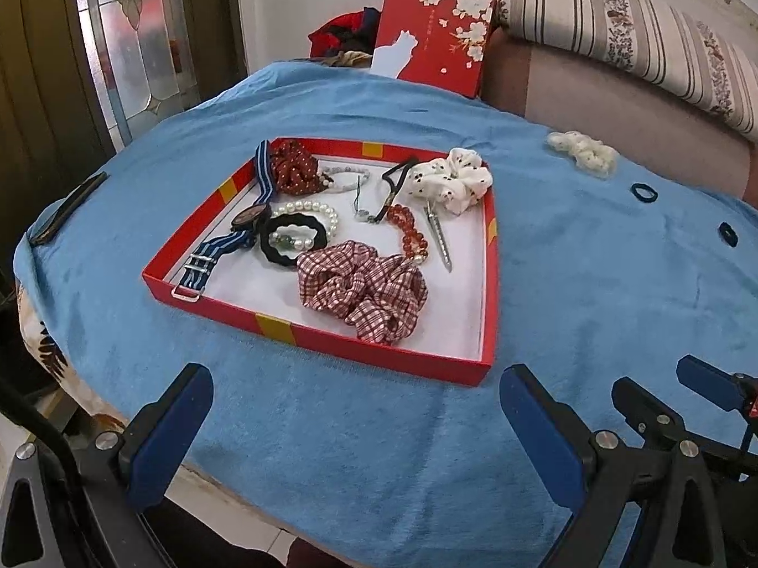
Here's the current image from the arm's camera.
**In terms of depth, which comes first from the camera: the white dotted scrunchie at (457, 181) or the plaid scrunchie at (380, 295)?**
the plaid scrunchie

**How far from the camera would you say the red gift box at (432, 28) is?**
55.9 cm

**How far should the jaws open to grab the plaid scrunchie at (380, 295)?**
8.5 cm

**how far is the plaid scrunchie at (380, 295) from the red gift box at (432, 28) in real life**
62.8 cm

